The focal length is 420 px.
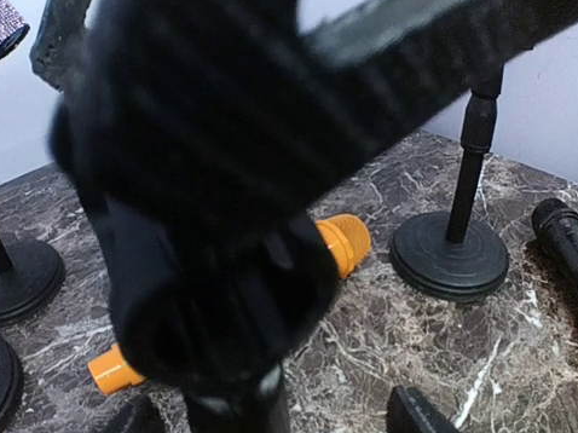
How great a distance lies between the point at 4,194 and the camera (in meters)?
0.47

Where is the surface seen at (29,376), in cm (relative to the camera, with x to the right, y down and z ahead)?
(-18.8, 12.1, 24.8)

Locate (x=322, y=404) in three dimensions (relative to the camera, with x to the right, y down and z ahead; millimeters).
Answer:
(22, 119, 244)

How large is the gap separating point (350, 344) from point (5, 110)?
544 millimetres

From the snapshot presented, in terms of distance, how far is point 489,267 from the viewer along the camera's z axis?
0.32 meters

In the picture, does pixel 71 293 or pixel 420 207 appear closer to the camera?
pixel 71 293

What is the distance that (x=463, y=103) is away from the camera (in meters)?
0.61

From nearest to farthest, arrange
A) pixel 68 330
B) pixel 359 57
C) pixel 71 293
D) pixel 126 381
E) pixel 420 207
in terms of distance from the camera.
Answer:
1. pixel 359 57
2. pixel 126 381
3. pixel 68 330
4. pixel 71 293
5. pixel 420 207

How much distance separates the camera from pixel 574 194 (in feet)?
1.44

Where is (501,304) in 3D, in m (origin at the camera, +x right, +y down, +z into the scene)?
(0.173, 0.073, 0.305)

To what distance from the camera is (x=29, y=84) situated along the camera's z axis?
1.623ft

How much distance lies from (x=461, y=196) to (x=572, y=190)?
25.9 centimetres

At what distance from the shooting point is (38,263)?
0.33 meters

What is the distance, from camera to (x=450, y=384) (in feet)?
0.82

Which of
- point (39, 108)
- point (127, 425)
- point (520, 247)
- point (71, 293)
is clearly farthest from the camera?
point (39, 108)

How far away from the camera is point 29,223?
16.15 inches

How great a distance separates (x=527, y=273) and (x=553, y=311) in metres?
0.05

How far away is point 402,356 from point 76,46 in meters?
0.27

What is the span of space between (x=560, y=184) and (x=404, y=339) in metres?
0.34

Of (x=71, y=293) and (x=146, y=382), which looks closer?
(x=146, y=382)

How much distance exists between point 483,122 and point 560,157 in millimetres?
364

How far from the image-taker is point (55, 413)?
22.7 cm

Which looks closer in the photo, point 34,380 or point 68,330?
point 34,380
